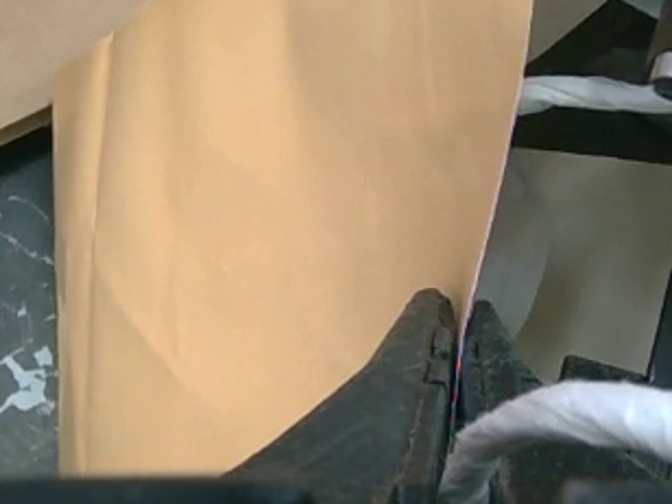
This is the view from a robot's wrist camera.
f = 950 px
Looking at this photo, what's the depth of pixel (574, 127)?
I'd say 23.5 cm.

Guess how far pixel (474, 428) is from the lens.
About 9.0 cm from the camera.

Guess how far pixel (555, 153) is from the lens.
I'd estimate 26.1 cm.

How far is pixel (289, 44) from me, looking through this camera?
Roughly 19.3 cm.

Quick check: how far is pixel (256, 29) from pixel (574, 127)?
Around 8.5 cm, point to point.

